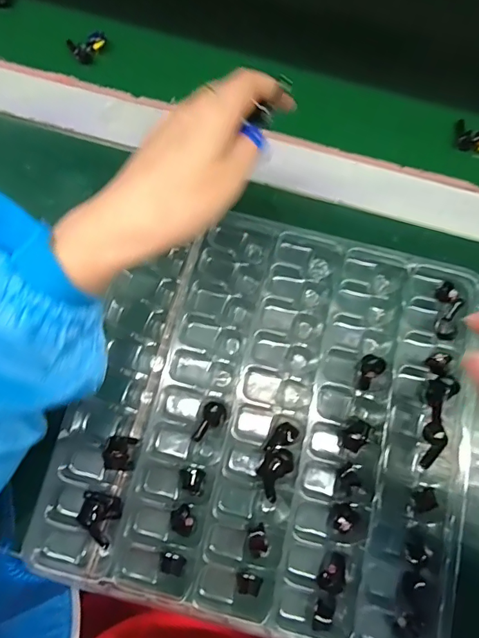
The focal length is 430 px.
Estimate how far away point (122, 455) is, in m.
0.27
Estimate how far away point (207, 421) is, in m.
0.28
